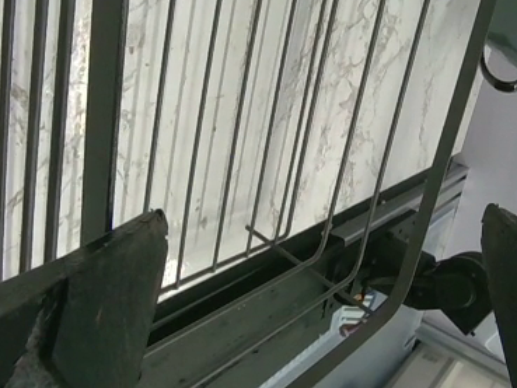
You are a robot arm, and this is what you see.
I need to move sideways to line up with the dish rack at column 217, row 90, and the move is 2.4 inches to the left.
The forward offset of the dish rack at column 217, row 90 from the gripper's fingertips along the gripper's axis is 5.9 inches.
